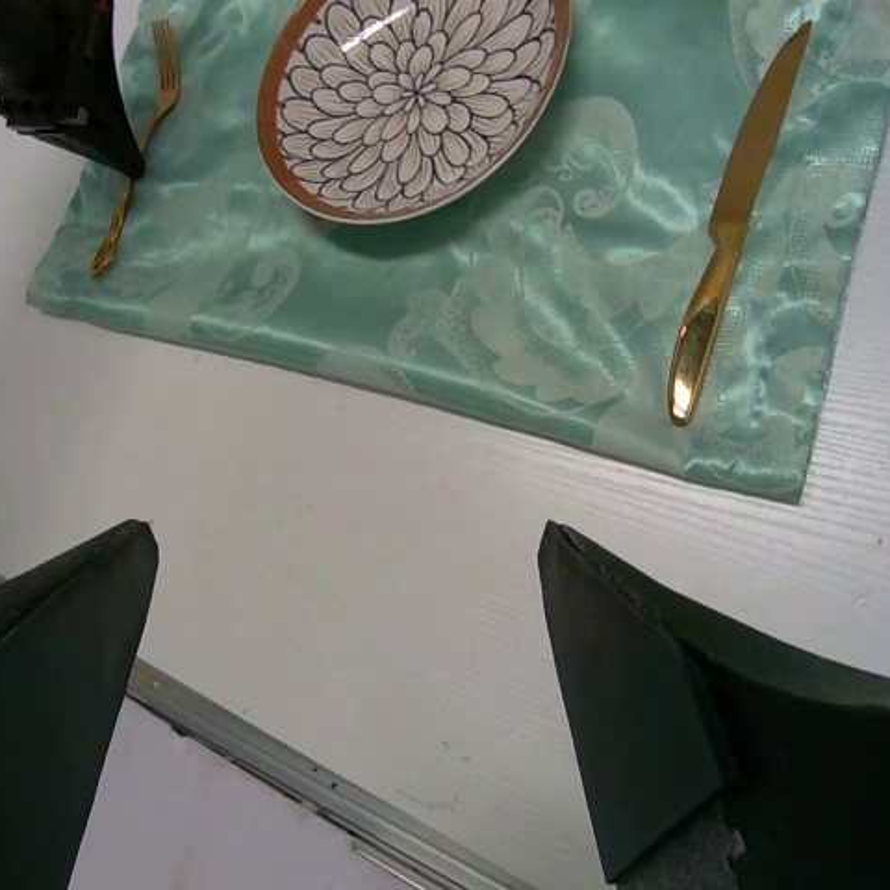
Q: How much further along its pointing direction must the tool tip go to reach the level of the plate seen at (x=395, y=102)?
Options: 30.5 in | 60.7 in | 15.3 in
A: 15.3 in
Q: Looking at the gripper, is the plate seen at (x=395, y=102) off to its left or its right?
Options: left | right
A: right
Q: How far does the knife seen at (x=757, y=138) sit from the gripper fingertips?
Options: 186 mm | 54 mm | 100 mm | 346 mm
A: 346 mm
